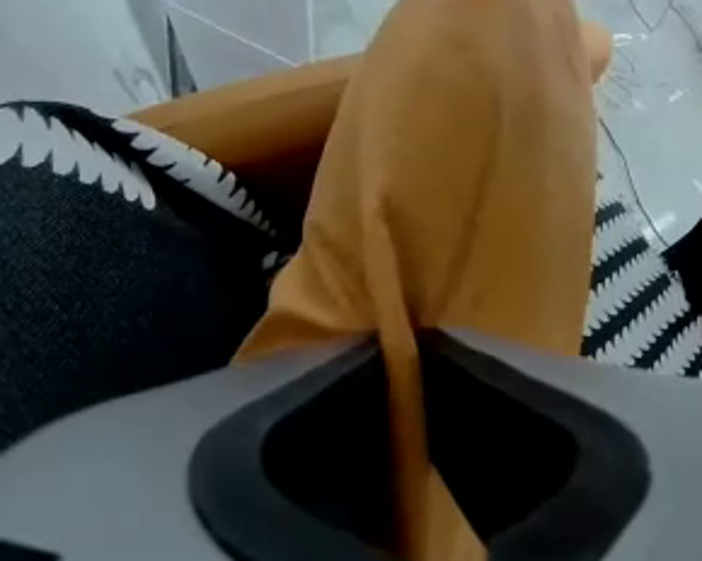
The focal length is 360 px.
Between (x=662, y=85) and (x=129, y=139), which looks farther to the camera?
(x=662, y=85)

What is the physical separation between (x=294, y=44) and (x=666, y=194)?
1271 mm

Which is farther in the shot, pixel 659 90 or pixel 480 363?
pixel 659 90

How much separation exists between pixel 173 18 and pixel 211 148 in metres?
0.54

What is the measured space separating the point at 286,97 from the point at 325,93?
3.8 centimetres

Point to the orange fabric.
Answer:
(456, 172)

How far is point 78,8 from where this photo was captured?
1.162 feet

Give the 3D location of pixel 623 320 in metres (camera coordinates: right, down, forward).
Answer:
(0.365, 0.078, 0.439)

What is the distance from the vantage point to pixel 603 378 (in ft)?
0.21

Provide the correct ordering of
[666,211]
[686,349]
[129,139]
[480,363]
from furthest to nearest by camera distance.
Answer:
1. [666,211]
2. [686,349]
3. [129,139]
4. [480,363]

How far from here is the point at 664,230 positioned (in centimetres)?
92.9

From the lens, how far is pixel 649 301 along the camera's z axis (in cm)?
44.5

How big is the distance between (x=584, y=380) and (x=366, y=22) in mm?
1457

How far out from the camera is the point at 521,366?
0.254 feet

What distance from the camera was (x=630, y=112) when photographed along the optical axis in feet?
3.40

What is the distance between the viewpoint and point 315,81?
322 mm

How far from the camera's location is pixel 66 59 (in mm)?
335

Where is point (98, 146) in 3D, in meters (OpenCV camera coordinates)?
(-0.188, -0.084, 0.233)
